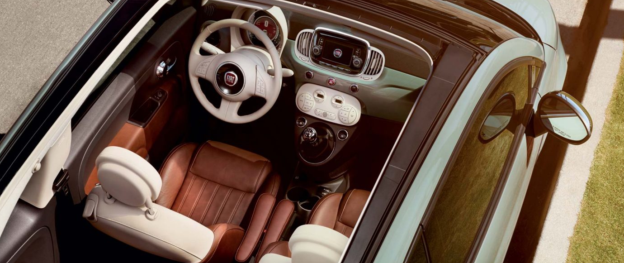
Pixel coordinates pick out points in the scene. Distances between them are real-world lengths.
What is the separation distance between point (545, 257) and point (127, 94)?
8.17 ft

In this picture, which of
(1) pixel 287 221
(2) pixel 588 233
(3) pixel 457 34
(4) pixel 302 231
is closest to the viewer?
(4) pixel 302 231

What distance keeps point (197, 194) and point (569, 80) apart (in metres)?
2.74

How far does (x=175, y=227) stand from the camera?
1.89 meters

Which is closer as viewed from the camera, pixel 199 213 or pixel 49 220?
pixel 49 220

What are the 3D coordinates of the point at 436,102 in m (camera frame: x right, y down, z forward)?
(0.42, -0.10, 1.62)

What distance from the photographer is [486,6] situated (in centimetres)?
253

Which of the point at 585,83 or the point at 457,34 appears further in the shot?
the point at 585,83

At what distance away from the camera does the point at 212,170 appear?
2.59 metres

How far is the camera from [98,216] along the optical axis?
6.20 ft

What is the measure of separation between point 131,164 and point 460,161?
1.17 m

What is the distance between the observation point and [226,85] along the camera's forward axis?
2.58m

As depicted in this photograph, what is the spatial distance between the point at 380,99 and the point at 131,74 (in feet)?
4.36

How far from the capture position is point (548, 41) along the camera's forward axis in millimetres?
2551

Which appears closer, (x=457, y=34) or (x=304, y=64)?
(x=457, y=34)

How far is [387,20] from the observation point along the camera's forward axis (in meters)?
2.05

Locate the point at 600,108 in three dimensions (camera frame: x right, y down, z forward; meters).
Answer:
(1.96, -0.15, 3.25)

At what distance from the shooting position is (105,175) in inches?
68.8

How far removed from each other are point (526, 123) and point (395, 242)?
104 centimetres

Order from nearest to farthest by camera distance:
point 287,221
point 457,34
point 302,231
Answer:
1. point 302,231
2. point 457,34
3. point 287,221

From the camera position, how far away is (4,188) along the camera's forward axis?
1.50 metres

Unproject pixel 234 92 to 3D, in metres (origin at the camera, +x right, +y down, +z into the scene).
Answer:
(-0.42, -0.21, 2.58)

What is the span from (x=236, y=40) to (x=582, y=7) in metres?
2.75
